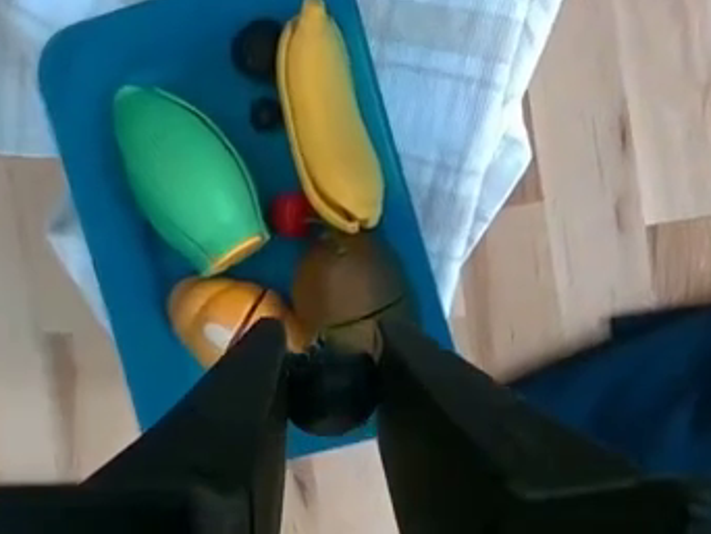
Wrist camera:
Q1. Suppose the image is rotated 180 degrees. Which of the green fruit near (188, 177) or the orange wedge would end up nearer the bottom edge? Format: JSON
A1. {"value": "the green fruit"}

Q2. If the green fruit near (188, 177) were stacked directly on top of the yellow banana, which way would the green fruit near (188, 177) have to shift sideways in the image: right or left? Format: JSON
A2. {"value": "right"}

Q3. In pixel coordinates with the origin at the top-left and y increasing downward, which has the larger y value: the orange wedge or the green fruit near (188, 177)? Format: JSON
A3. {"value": "the orange wedge"}

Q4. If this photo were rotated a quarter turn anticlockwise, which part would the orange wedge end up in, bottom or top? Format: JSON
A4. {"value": "bottom"}

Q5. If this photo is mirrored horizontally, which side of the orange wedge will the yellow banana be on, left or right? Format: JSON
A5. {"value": "left"}

